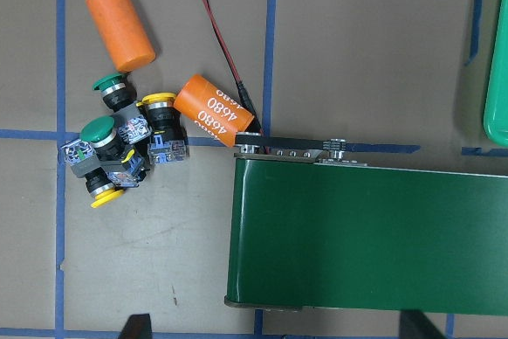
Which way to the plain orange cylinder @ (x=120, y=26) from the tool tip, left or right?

Should be left.

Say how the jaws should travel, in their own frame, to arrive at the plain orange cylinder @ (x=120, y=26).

The gripper should go 14.1 cm left, 18.2 cm up and 28.3 cm forward.

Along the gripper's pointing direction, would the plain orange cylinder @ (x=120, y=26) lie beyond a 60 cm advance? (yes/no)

no

